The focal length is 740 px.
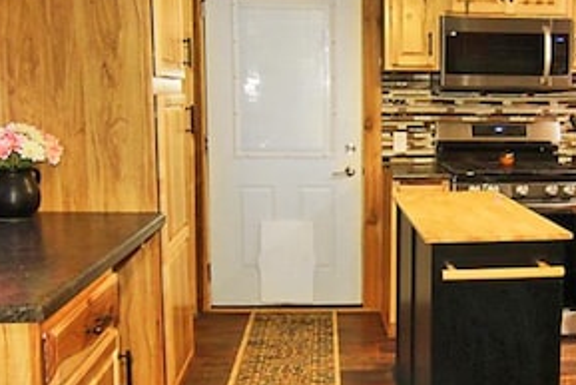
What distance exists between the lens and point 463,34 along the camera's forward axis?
13.2 feet

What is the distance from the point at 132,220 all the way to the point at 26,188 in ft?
1.17

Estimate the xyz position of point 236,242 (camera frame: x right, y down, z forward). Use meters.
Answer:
(-0.30, 0.30, 4.65)

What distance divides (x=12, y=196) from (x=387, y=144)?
92.4 inches

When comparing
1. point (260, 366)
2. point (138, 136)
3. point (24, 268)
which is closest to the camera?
point (24, 268)

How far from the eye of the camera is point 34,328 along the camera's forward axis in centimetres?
169

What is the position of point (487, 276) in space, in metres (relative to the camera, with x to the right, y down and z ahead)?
(0.66, 0.28, 2.37)

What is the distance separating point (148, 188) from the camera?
2939 millimetres

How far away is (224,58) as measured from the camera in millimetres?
4488

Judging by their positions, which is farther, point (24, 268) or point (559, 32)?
point (559, 32)

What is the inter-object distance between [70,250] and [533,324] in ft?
4.81

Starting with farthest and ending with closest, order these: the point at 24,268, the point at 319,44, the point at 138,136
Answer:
the point at 319,44 > the point at 138,136 > the point at 24,268

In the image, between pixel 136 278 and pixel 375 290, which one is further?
pixel 375 290

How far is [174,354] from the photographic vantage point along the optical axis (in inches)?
128

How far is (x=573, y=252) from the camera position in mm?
3841

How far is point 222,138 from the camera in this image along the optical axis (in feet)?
15.0

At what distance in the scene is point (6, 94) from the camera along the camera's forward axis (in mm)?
2950

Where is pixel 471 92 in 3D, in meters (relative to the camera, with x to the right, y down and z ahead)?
(1.13, -0.62, 4.41)

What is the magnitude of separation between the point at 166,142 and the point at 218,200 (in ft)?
5.15

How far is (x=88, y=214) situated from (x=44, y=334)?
1225 millimetres

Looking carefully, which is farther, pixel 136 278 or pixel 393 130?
pixel 393 130

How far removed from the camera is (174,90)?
3302 mm

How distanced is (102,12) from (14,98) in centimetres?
45
